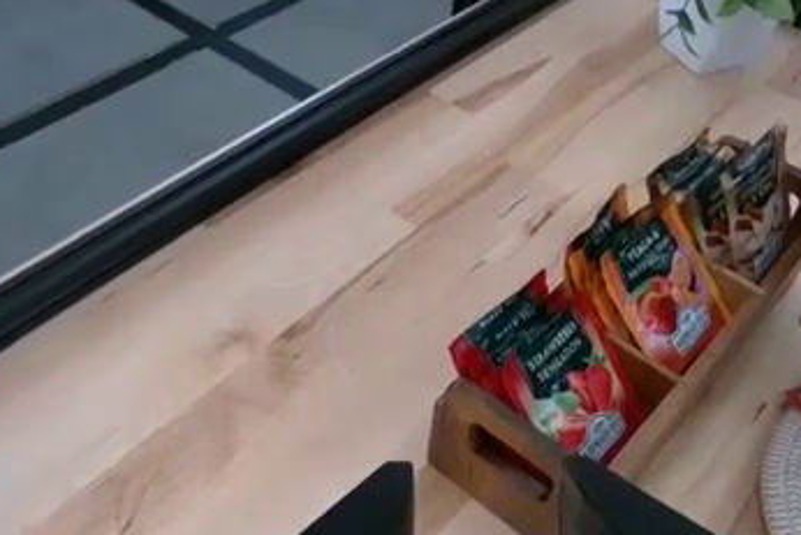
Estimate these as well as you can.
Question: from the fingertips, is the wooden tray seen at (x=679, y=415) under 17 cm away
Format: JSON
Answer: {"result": false}

